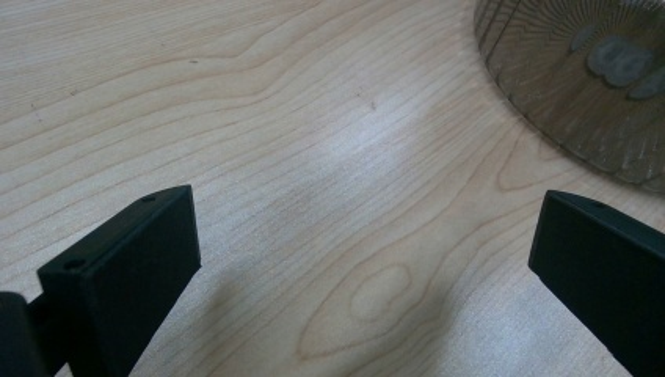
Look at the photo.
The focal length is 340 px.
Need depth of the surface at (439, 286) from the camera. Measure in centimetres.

11 cm.

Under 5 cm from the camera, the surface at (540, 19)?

No.

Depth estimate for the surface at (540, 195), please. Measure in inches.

5 in.

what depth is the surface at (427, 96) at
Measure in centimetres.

16 cm.

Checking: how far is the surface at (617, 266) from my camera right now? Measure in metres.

0.07 m.

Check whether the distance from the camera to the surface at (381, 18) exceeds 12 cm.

Yes.

